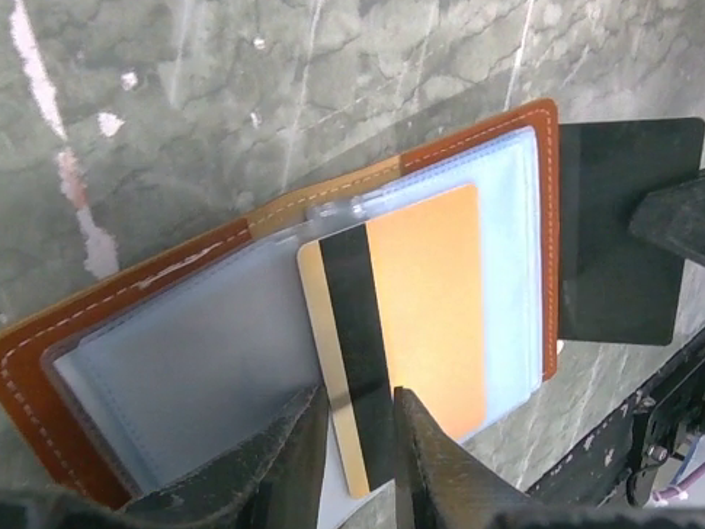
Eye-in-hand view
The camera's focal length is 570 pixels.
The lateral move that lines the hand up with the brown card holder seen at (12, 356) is 67 mm to the left.
